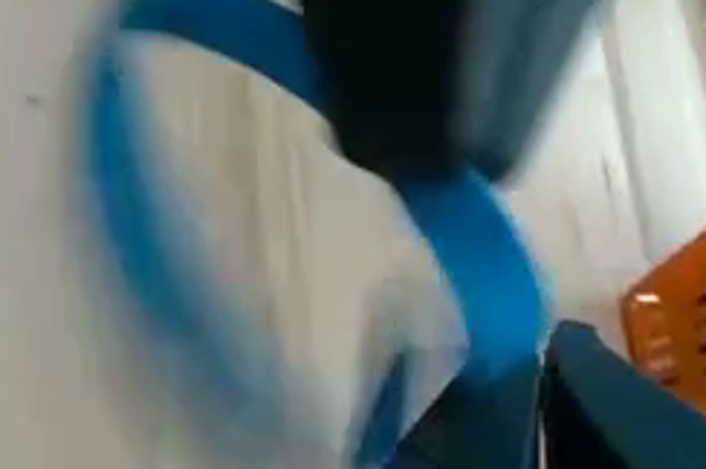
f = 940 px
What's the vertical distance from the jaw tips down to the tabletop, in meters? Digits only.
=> 0.133
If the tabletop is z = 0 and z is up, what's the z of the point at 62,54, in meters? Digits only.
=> 0.000
